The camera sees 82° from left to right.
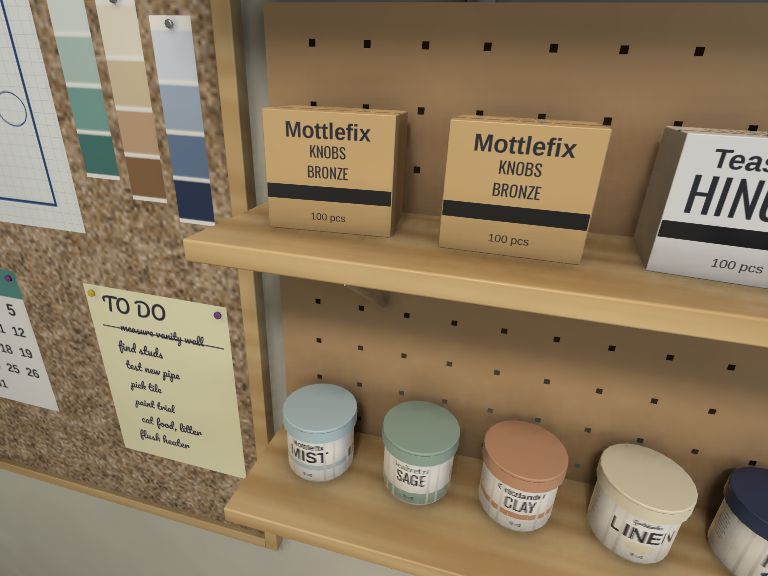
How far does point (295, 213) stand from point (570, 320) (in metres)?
0.27

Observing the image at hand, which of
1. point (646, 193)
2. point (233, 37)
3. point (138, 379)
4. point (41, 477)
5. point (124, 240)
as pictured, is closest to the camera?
point (646, 193)

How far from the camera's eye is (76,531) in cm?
86.0

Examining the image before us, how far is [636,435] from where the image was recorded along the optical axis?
451mm

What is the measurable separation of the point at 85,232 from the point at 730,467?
755 millimetres

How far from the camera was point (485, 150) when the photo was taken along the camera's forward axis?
296 millimetres

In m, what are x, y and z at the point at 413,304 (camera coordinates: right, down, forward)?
(0.031, 0.017, 0.459)

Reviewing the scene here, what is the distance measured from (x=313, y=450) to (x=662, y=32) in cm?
46.4

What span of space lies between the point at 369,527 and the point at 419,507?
5.6cm

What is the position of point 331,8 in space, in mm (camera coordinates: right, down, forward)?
(-44, -234, 371)

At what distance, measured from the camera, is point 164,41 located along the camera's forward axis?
423 millimetres

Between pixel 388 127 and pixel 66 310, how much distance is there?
54.4cm

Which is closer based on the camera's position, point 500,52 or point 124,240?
point 500,52

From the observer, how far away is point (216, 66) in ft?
1.38

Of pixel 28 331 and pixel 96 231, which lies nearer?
pixel 96 231

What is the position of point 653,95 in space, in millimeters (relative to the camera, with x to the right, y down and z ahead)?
(204, -146, 337)

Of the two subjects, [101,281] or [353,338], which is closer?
[353,338]

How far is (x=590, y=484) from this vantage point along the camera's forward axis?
486 mm

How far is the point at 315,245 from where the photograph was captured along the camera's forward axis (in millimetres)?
324

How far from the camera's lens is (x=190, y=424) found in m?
0.63

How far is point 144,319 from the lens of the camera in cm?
57.3

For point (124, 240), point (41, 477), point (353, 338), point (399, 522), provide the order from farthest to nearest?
point (41, 477)
point (124, 240)
point (353, 338)
point (399, 522)

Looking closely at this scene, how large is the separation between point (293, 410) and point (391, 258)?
240mm
